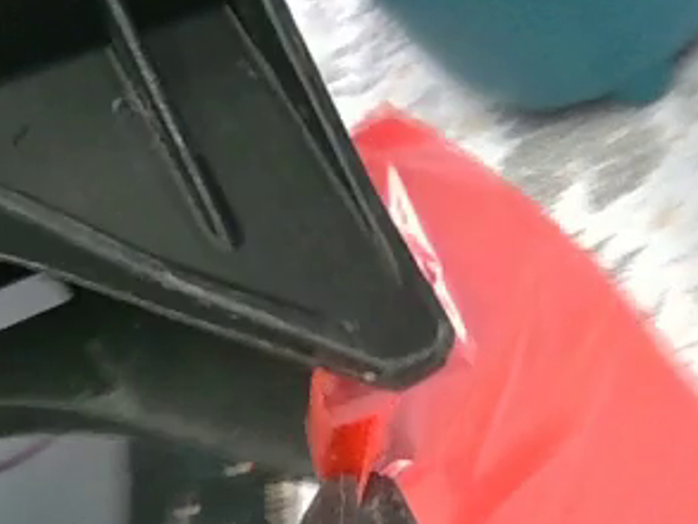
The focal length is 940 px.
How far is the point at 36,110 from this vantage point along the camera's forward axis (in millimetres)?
152

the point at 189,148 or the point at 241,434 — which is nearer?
the point at 189,148

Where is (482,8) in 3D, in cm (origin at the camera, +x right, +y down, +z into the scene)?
(6.4, -12.0, 46.3)

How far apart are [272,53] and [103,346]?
76 millimetres

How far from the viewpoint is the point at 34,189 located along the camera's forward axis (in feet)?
0.476

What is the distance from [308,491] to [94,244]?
16.36 inches

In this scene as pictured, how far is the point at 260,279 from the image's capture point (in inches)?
5.51

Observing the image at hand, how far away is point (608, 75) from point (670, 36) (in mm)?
35

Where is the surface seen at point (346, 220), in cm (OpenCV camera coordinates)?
(0.0, -0.6, 14.5)

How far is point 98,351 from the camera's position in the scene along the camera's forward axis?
0.197 metres

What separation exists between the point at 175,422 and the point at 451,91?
0.464 metres

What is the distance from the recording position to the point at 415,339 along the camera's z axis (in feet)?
0.450

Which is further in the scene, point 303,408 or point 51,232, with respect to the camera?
point 303,408

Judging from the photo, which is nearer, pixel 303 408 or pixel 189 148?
pixel 189 148

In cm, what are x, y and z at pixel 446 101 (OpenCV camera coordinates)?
(6.3, -10.2, 61.7)

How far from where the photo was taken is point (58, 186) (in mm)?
146

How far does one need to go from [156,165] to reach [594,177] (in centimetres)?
40.0

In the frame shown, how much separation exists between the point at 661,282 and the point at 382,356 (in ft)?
1.157

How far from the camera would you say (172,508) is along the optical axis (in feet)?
1.943

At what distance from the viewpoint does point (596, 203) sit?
503 millimetres

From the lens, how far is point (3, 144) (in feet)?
0.488
